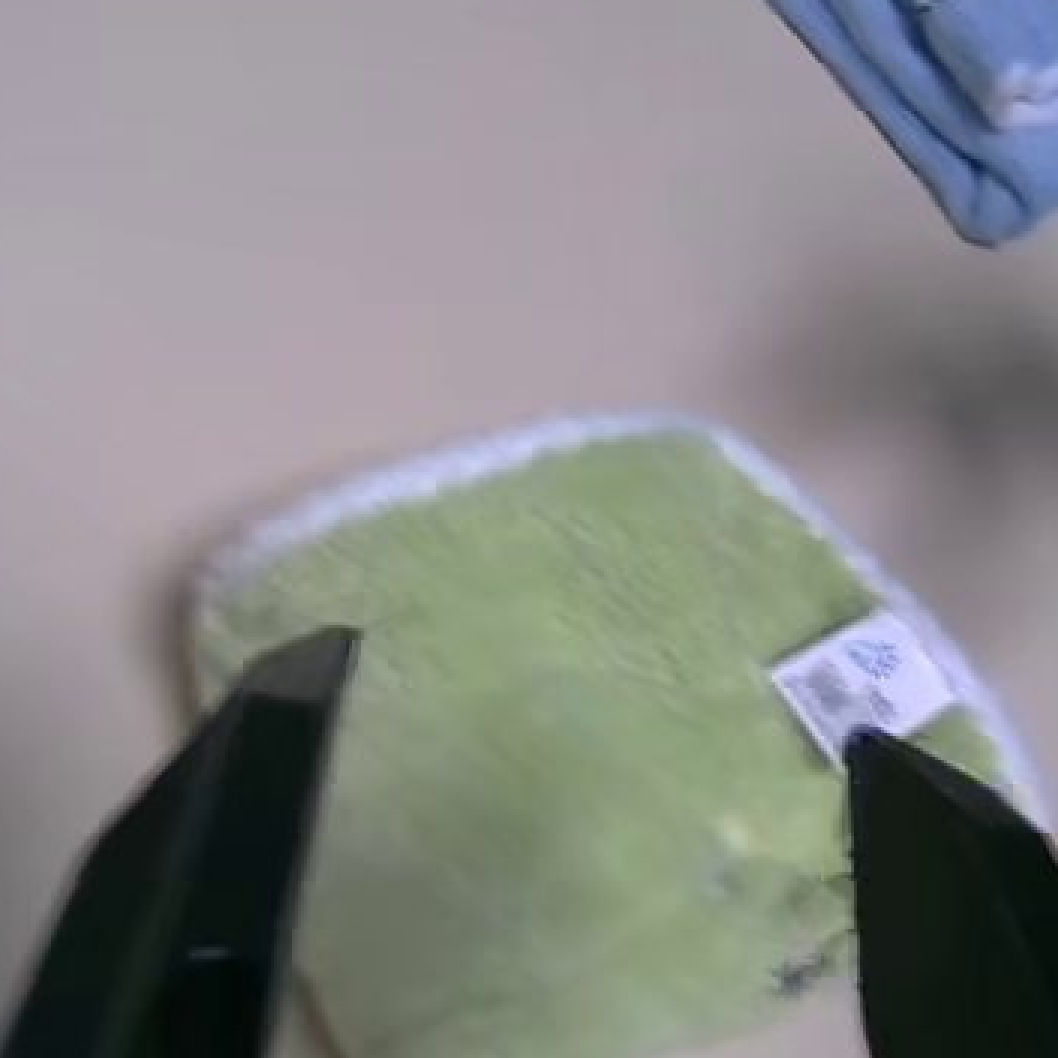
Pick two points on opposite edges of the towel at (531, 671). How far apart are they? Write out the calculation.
True size ≈ 14.0 cm
Edges: (400, 461), (754, 1027)
Apparent size = √((754 - 400)² + (1027 - 461)²) = 668 px
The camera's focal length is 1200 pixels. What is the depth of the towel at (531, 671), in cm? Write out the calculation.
Distance from the camera = focal length × true size / apparent size = 1200 × 14.0 / 668 = 25.1 cm
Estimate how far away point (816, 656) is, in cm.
28.0
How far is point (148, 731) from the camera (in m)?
0.219
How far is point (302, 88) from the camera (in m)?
0.303
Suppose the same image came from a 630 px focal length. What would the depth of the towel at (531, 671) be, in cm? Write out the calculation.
Distance from the camera = focal length × true size / apparent size = 630 × 14.0 / 668 = 13.2 cm
